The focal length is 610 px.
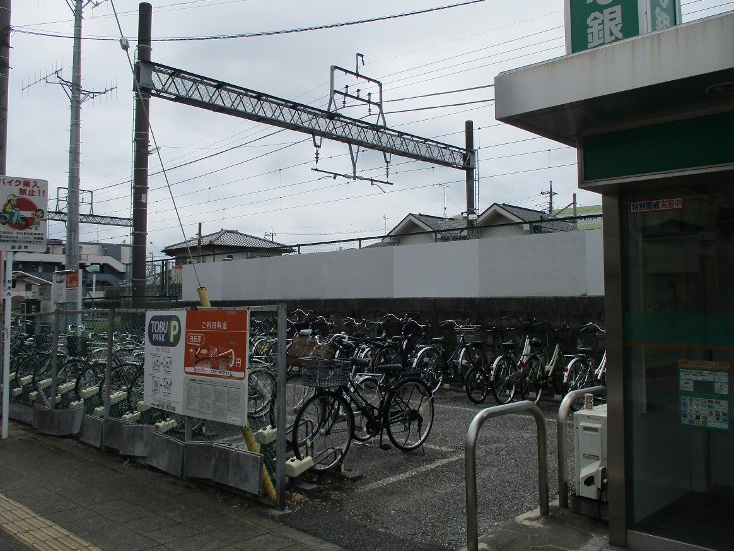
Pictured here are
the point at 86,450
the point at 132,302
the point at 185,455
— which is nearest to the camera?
the point at 185,455

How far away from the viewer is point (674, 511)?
3.83 meters

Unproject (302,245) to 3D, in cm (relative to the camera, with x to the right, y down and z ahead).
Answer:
(-191, -88, 1802)

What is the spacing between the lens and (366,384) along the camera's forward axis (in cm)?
639

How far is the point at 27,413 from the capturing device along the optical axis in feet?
28.9

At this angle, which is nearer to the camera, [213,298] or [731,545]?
[731,545]

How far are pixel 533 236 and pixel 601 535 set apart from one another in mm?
8417

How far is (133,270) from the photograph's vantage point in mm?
16974

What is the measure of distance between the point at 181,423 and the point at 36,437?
2.87 metres

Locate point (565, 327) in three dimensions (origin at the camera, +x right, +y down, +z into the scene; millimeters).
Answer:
(3407, 895, 10460)

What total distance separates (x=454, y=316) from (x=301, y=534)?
8.65m

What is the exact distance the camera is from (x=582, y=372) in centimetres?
923

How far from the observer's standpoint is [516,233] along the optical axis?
13.5m

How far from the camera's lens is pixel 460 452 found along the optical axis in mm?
6485

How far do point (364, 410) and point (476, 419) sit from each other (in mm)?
2269

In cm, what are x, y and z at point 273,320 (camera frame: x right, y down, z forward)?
(-83, 40, 545)

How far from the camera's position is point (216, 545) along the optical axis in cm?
419

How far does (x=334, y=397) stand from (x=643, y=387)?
2.64 m

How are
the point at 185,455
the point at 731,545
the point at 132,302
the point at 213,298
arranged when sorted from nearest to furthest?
the point at 731,545, the point at 185,455, the point at 132,302, the point at 213,298

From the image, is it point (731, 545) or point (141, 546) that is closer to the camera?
point (731, 545)

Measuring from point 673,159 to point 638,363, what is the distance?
4.17 feet

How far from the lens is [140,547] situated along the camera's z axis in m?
4.18

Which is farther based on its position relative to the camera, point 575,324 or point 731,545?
point 575,324
